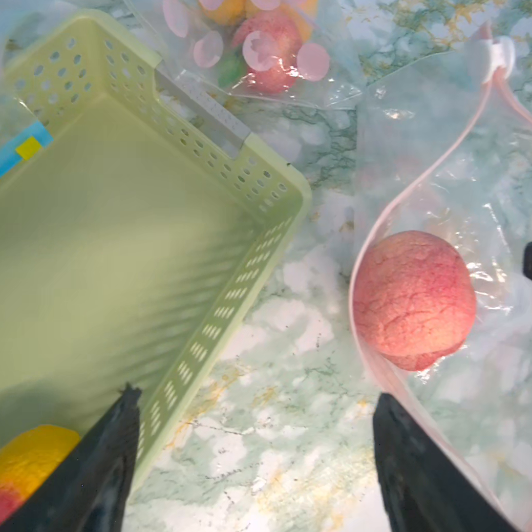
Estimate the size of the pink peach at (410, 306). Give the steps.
True size ≈ 8.9 cm
Edges: (384, 357), (444, 240)
Size in the image = √((444 - 384)² + (357 - 240)²) = 131 px
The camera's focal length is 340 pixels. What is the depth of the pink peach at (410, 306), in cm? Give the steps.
Distance from the camera = focal length × true size / size in the image = 340 × 8.9 / 131 = 23.1 cm
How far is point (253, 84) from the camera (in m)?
0.265
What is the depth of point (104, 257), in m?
0.286
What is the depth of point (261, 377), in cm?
29.3
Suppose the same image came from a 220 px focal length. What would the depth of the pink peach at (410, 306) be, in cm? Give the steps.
Distance from the camera = focal length × true size / size in the image = 220 × 8.9 / 131 = 14.9 cm
